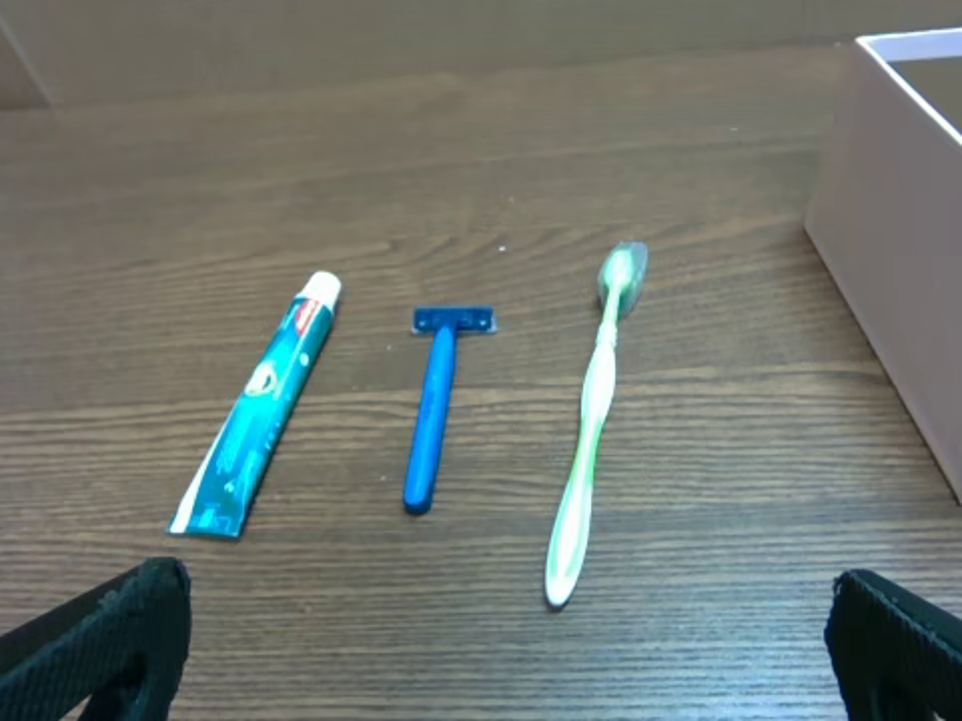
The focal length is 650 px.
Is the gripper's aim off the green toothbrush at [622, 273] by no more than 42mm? No
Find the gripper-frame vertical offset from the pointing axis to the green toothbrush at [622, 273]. 30mm down
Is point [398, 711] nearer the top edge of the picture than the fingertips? No
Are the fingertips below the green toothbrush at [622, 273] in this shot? Yes
